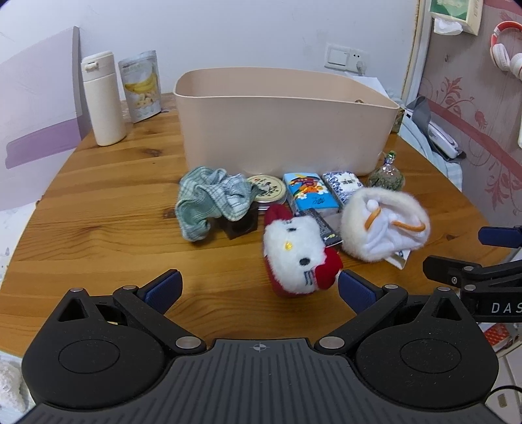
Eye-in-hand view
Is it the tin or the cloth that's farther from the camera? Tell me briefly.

It would be the tin.

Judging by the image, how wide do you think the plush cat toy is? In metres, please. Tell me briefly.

About 0.050 m across.

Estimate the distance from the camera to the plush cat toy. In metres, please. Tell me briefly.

I'd estimate 0.176 m.

